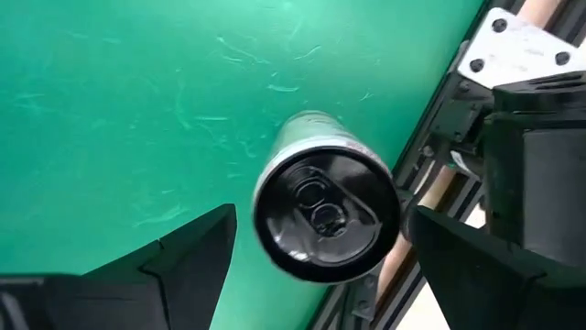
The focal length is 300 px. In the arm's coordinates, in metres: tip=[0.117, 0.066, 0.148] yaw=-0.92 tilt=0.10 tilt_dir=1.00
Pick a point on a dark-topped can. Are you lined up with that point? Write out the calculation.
Dark-topped can: at (325, 220)
Going straight down, the gripper lands at: (325, 216)
Gap right in the picture: about -0.001 m
Gap up in the picture: about 0.005 m
Picture right, in the arm's axes = (cos(yaw), sin(yaw)) = (cos(-0.92), sin(-0.92)) = (0.606, -0.796)
Picture up, in the arm's axes = (-sin(yaw), cos(yaw)) = (0.796, 0.606)
Move = gap right * picture right + gap up * picture up = -0.001 * (0.606, -0.796) + 0.005 * (0.796, 0.606) = (0.003, 0.004) m
Goal = tip + move = (0.117, 0.066) + (0.003, 0.004) = (0.120, 0.070) m
Distance to move = sqrt(0.003^2 + 0.004^2) = 0.005 m
Lined up (within 0.02 m)? 0.005 < 0.02, so yes
